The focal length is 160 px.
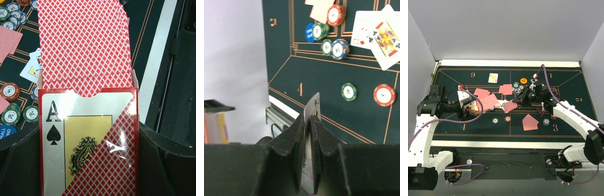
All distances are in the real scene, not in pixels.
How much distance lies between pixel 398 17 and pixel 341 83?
165 mm

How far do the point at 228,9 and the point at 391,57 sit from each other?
62.3cm

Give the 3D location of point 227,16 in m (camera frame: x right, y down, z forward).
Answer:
(-0.284, -0.313, 0.627)

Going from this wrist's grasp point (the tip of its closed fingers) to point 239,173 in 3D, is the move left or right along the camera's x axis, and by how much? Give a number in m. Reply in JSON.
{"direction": "left", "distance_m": 0.017}

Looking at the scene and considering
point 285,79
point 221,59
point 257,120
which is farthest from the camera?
point 257,120

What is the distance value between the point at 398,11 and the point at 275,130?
63.2cm

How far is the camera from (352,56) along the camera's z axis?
324 millimetres

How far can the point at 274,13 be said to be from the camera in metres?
0.563

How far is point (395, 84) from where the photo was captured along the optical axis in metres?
0.261

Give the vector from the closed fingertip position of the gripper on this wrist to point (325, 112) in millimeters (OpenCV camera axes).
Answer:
(58, 21, 284)

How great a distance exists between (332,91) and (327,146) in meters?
0.326

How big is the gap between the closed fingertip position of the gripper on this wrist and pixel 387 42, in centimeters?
20.8

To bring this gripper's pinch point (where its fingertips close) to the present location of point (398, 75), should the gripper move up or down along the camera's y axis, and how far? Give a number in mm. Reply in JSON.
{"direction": "up", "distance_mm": 56}

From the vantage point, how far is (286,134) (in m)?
0.094

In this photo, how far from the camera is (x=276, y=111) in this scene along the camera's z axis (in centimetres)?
73.6

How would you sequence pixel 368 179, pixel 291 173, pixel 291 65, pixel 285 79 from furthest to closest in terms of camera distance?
pixel 285 79 > pixel 291 65 > pixel 291 173 > pixel 368 179

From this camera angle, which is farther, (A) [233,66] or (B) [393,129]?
(A) [233,66]

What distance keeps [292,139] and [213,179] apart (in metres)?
0.057

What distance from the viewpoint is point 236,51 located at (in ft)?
2.215

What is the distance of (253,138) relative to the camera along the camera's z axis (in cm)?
83.5

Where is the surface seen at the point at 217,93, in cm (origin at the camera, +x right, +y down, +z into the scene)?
(-35.1, -1.8, 68.4)

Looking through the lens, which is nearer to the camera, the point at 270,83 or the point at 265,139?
the point at 265,139

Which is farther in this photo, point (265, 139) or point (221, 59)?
point (221, 59)

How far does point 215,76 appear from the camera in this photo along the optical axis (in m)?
0.660

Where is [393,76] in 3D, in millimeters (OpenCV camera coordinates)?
(155, -36, 261)

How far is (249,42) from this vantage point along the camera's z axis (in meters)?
0.691

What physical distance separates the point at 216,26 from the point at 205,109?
46.0cm
